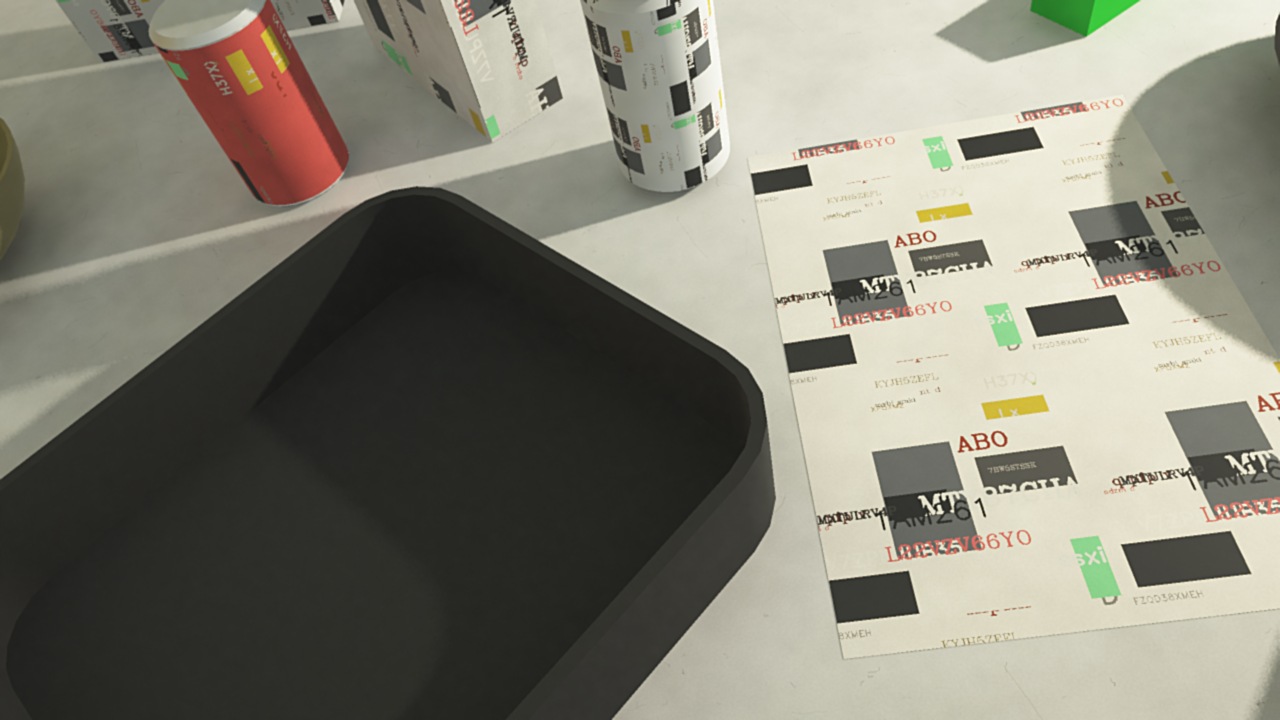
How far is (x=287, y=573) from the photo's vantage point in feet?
1.43

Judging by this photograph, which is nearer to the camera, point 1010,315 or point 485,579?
point 485,579

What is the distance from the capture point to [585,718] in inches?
13.90

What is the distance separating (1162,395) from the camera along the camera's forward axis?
1.373 feet

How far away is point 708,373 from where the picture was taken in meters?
0.41

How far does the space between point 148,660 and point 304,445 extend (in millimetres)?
116

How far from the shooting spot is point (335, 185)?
60.4cm

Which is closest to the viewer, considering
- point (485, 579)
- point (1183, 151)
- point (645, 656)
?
point (645, 656)

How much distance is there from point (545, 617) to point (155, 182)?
1.419 ft

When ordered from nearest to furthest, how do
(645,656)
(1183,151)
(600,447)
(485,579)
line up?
(645,656), (485,579), (600,447), (1183,151)

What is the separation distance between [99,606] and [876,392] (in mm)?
371

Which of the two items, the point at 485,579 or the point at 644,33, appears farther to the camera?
the point at 644,33

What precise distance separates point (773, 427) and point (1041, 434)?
0.12 metres

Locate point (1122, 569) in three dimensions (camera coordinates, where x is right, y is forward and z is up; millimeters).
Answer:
(189, 375, -82)

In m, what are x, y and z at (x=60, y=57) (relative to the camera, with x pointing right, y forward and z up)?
(-0.459, 0.761, 0.240)

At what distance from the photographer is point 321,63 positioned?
2.271 ft

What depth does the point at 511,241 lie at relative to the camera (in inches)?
18.19

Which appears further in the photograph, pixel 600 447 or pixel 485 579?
pixel 600 447

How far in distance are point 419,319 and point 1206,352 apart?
15.05 inches

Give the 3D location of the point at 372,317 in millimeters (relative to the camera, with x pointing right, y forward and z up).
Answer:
(-146, 524, 23)

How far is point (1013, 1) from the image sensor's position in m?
0.60

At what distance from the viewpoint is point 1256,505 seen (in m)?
0.38
